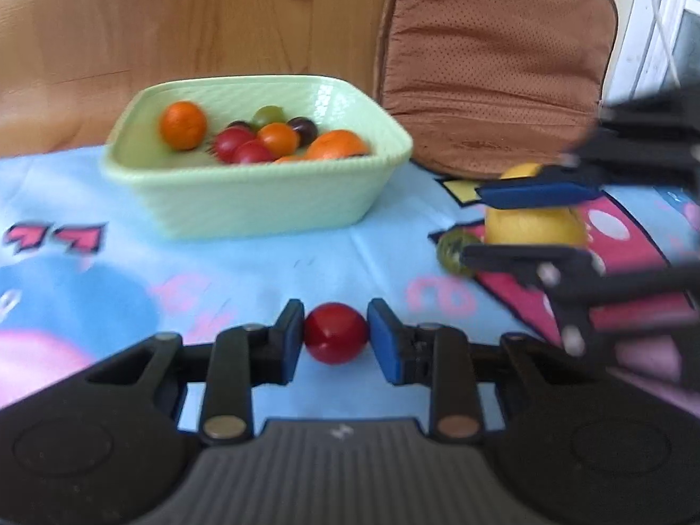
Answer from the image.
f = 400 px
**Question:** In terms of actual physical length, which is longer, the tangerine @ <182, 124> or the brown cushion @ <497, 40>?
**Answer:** brown cushion

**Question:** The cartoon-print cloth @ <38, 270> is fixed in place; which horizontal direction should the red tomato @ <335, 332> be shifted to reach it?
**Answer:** left

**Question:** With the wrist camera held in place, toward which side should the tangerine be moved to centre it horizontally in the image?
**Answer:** right

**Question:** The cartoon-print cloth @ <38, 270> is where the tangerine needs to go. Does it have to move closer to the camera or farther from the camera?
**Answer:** closer

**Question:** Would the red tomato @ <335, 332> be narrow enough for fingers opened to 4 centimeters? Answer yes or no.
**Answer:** yes

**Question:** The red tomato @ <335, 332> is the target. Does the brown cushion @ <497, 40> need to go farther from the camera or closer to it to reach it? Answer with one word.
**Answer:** closer

